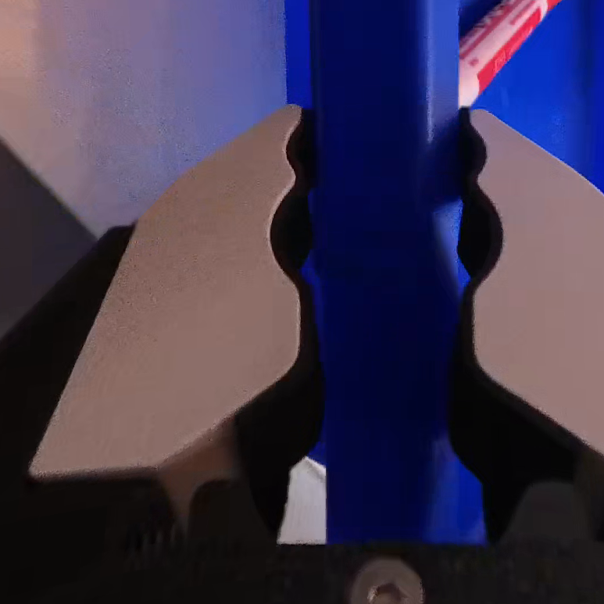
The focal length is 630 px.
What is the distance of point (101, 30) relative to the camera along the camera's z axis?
15.5 cm

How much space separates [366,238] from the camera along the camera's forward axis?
0.122 metres

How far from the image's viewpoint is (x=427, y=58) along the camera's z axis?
104 mm

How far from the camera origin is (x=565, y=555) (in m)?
0.056

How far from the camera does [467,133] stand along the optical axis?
0.111 meters

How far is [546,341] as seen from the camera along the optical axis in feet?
0.248

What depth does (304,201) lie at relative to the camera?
10.7 cm

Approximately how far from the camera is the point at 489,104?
9.05 inches

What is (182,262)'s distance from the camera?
0.091 m
